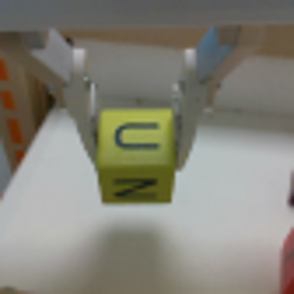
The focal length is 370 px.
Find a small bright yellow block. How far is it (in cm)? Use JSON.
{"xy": [134, 159], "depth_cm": 19.5}
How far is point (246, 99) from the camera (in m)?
0.320
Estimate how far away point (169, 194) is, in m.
0.221
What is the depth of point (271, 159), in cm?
28.5
